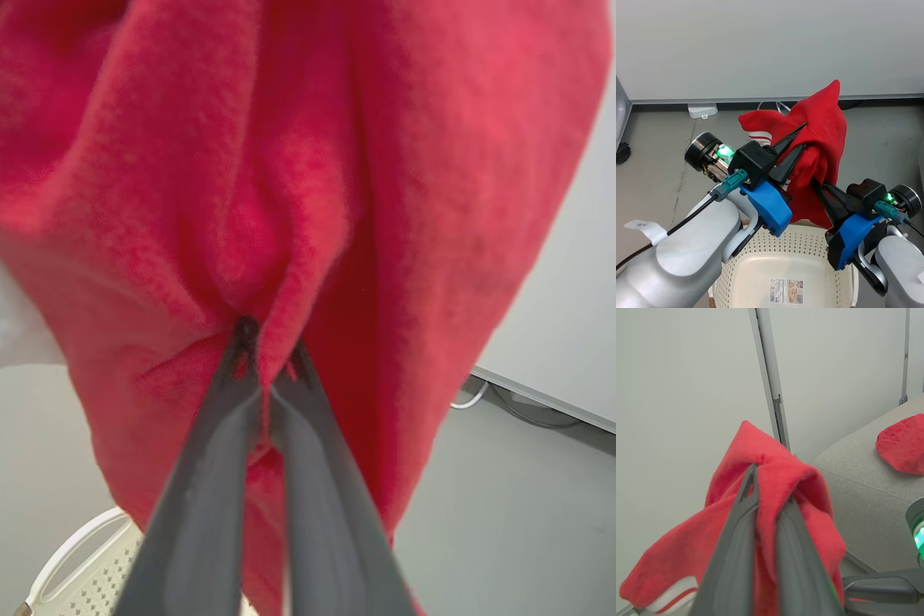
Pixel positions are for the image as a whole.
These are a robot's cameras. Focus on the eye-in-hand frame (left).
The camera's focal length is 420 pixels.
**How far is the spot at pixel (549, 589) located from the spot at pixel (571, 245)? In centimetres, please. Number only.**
42.4

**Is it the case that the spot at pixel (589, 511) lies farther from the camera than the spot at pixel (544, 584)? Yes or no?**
Yes.

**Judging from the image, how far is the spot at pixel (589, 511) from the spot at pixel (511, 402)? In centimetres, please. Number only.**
19.2

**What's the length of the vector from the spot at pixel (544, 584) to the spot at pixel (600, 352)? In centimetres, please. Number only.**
30.8

